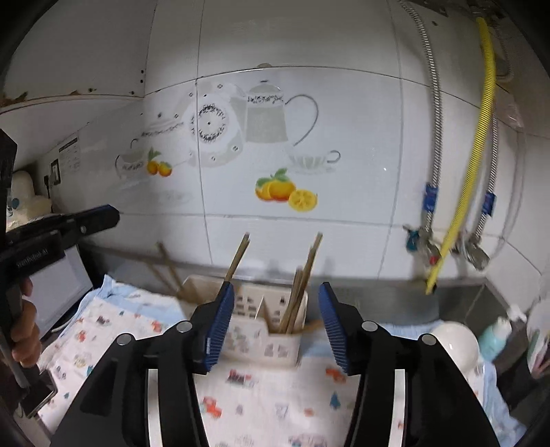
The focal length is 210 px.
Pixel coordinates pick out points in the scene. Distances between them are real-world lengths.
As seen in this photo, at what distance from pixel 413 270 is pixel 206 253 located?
0.42 m

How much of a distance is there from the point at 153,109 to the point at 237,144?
0.19 meters

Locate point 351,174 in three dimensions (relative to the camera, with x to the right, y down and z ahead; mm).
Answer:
(118, -92, 302)

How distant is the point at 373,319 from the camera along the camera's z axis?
38.7 cm

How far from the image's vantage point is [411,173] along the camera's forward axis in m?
0.28

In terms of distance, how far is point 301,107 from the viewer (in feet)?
0.89

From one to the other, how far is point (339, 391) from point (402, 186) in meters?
0.35

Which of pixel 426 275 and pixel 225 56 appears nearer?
pixel 225 56

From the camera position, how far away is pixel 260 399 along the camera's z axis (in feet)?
0.86

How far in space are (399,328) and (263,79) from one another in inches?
21.33

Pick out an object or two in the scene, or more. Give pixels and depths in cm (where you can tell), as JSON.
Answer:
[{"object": "ribbed metal hose", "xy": [435, 120], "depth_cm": 20.3}, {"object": "chopsticks", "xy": [296, 303], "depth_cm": 23.9}, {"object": "yellow corrugated hose", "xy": [481, 120]}, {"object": "bowl", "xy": [457, 340]}, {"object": "cream plastic holder", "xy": [261, 330], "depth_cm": 26.7}]

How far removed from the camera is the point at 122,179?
0.37m

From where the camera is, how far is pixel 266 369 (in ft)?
1.03

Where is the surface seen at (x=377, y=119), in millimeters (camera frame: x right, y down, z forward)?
(155, -172, 257)

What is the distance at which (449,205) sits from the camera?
277 mm

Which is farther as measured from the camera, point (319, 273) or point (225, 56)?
point (319, 273)

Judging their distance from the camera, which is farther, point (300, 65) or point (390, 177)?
point (390, 177)

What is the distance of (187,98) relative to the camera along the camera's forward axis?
286 millimetres
